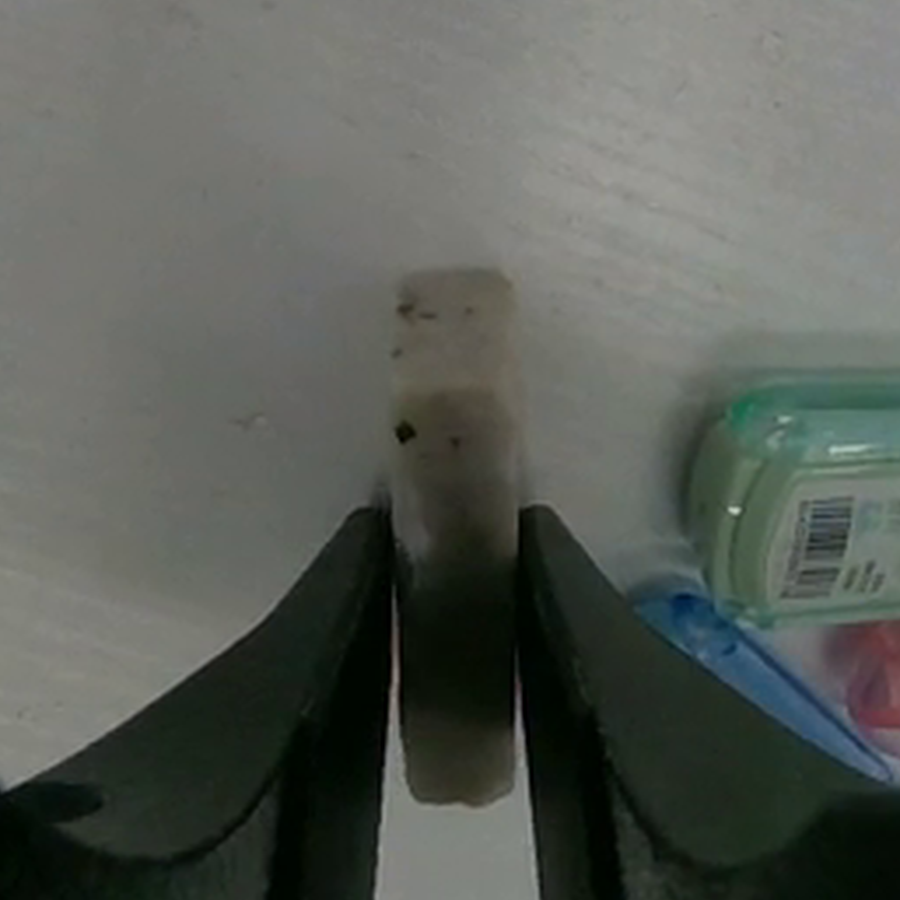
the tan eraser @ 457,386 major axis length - 2.2 inches.
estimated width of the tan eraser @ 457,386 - 0.4 inches.
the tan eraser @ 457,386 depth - 4.7 inches.
